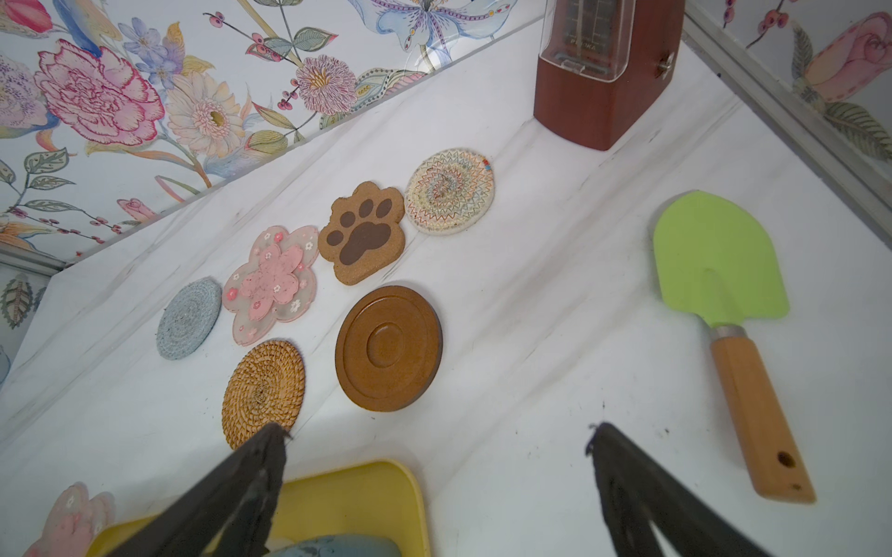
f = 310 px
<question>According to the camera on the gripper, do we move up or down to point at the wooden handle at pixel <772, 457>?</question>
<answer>down</answer>
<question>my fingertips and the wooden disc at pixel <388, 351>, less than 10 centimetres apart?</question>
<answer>no</answer>
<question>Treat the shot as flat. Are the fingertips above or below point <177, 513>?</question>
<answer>above</answer>
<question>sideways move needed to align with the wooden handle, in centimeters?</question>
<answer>right: 17.5 centimetres</answer>
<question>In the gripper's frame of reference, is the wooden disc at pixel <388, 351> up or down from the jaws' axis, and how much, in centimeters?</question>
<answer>down: 11.4 centimetres</answer>
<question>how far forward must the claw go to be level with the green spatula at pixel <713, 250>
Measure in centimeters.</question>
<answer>around 14.6 centimetres</answer>
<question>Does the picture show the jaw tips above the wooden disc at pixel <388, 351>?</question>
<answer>no</answer>
